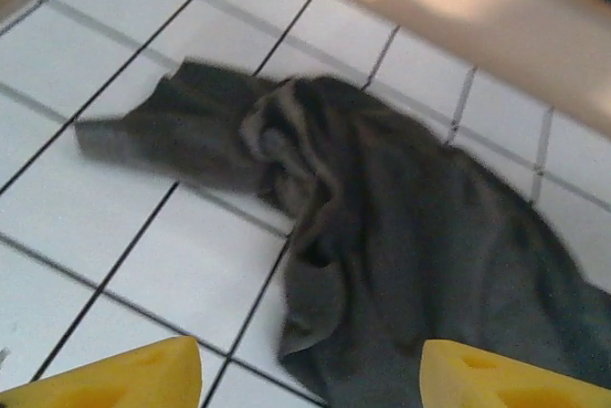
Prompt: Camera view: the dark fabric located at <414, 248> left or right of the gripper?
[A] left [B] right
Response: [B]

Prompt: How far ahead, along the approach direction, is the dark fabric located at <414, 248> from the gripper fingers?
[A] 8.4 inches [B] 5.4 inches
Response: [A]

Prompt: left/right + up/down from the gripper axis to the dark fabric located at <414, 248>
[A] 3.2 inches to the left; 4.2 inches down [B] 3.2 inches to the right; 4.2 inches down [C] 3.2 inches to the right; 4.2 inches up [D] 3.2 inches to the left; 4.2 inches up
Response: [B]

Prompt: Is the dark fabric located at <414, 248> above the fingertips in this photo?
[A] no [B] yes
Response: [B]

